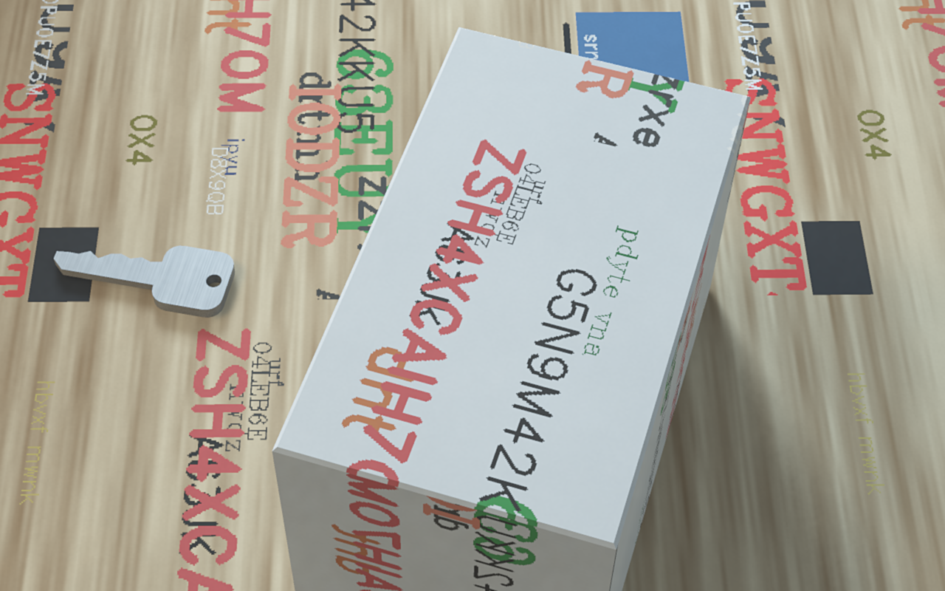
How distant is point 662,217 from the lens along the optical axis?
0.362 meters

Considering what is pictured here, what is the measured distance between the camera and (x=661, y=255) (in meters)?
0.356

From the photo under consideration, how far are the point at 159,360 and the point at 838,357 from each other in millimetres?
168

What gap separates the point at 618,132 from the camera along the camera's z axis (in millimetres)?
375

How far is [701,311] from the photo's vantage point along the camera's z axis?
1.399 ft

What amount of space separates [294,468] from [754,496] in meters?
0.126

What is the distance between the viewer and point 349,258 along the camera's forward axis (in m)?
0.445

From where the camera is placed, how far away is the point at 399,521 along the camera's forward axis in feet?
1.103

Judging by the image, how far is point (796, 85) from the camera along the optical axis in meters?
0.481

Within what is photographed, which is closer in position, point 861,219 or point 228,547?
point 228,547

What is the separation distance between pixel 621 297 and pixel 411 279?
0.043 m

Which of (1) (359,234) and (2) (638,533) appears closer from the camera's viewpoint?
(2) (638,533)

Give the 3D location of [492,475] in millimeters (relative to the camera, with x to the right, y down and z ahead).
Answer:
(4, 34, 326)

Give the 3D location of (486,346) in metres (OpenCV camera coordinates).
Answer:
(0.003, 0.010, 0.343)

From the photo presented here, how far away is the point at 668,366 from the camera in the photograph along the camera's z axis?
1.119 feet

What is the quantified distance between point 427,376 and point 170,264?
0.406 feet

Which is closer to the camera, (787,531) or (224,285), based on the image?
(787,531)
